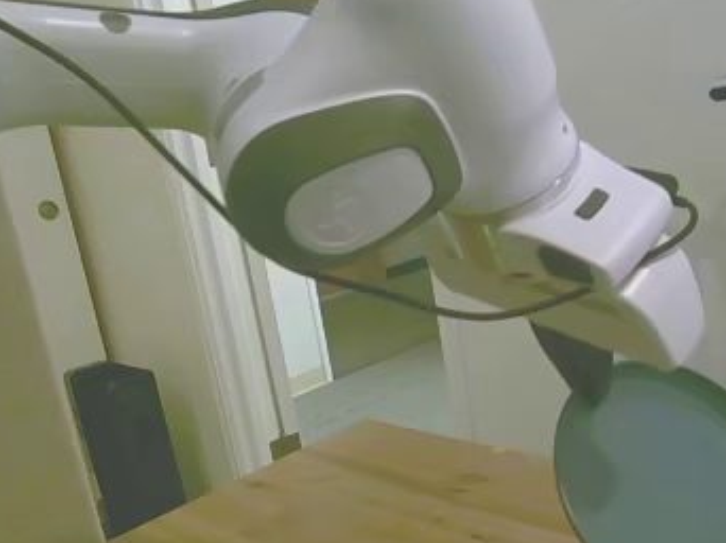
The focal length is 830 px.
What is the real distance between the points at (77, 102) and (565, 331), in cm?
31.0
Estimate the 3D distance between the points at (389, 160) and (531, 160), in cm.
8.1
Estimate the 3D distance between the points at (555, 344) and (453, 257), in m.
0.091
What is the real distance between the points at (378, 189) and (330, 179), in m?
0.023
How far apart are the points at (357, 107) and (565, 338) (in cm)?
23.6
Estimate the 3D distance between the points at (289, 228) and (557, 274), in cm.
14.4
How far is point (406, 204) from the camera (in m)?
0.392
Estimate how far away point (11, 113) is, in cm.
41.4
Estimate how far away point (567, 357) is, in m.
0.573
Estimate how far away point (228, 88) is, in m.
0.414
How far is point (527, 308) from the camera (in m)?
0.536
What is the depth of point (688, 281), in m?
0.457
